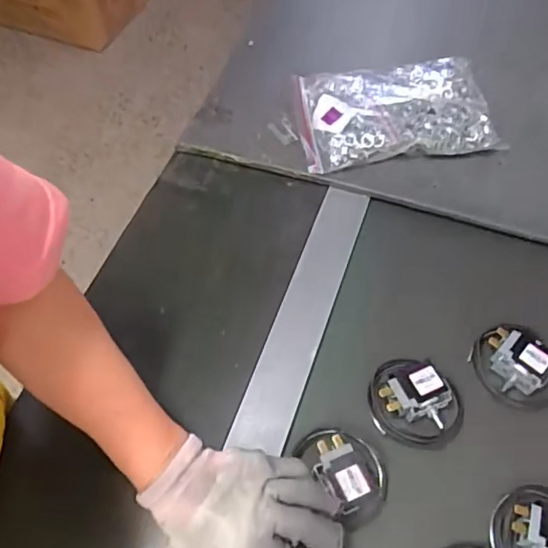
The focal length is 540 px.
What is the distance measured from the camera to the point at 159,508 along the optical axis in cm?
37.2

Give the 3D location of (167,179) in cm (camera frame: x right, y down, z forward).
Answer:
(-12.2, -10.6, 63.4)

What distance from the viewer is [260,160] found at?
24.33 inches

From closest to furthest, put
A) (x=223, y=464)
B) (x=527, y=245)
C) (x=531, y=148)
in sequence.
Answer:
(x=223, y=464)
(x=527, y=245)
(x=531, y=148)

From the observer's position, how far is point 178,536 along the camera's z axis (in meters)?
0.370

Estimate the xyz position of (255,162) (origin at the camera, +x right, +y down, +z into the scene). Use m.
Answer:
(-0.021, -0.123, 0.619)

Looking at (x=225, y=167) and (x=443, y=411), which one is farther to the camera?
(x=225, y=167)

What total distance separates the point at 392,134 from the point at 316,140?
0.088m

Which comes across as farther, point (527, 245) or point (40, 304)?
point (527, 245)

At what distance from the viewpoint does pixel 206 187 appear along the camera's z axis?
2.075 ft

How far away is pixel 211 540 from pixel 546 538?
25.4 cm

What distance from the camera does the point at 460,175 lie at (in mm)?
640

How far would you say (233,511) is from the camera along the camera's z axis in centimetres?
36.5

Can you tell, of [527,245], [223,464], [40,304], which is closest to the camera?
[40,304]

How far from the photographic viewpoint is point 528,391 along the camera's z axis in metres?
0.485

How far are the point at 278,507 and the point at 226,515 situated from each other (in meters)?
0.037

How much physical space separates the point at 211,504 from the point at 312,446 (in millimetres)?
113

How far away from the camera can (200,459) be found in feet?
1.290

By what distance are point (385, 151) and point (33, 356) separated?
1.436 feet

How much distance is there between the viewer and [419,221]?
24.55 inches

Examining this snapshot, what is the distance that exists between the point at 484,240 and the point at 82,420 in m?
0.457

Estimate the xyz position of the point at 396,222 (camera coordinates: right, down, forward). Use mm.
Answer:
(141, -57, 630)

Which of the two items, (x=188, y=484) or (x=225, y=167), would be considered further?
(x=225, y=167)
